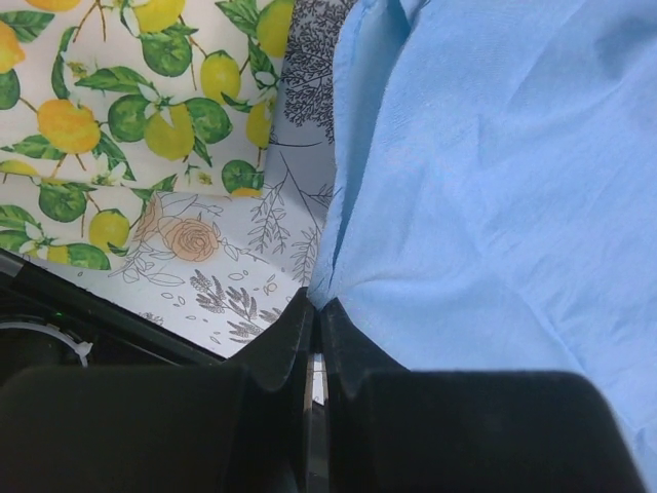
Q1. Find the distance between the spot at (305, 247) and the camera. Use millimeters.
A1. approximately 243 mm

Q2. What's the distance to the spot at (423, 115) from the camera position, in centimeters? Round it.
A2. approximately 21 cm

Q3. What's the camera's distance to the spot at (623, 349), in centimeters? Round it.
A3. approximately 31 cm

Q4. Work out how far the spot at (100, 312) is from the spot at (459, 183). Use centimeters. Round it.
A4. approximately 22 cm

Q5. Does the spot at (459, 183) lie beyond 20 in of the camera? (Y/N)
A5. N

